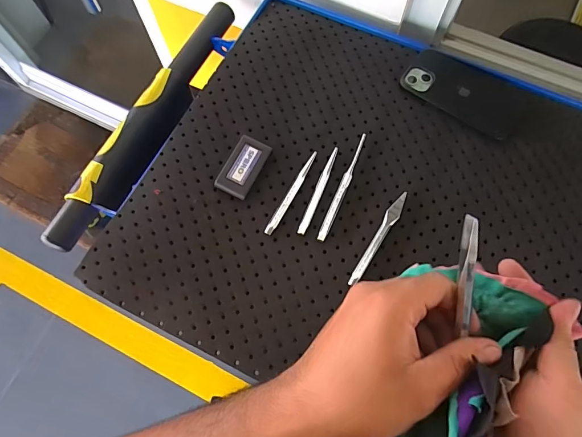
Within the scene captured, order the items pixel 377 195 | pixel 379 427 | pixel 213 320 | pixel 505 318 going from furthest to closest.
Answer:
pixel 377 195 > pixel 213 320 > pixel 505 318 > pixel 379 427

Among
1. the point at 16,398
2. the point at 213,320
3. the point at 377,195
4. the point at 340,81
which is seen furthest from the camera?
the point at 16,398

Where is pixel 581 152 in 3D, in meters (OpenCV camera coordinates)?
(0.358, -0.081, 0.476)

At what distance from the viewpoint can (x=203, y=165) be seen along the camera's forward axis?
18.35 inches

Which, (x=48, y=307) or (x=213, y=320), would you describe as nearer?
(x=213, y=320)

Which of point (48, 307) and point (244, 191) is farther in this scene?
point (48, 307)

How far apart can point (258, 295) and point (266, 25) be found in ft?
1.253

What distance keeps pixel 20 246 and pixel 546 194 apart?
1.908 metres

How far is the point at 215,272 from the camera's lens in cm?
42.7

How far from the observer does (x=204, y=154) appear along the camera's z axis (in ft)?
1.541

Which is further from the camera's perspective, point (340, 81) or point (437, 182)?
point (340, 81)

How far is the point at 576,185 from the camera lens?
1.509 ft

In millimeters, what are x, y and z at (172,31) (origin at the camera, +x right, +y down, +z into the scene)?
(-261, -411, 849)

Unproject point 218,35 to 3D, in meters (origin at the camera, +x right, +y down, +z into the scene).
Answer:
(-0.117, -0.293, 0.617)

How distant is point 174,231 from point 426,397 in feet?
1.030

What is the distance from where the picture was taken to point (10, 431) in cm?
129.1

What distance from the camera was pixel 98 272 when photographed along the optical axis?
0.416 metres

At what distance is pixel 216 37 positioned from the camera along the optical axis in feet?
1.987

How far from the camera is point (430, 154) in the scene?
1.569 feet

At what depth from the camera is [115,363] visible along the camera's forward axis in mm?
1366

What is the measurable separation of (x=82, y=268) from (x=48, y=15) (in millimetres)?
2253

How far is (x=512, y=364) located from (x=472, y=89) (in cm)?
37.2

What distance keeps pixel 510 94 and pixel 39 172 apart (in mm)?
1887
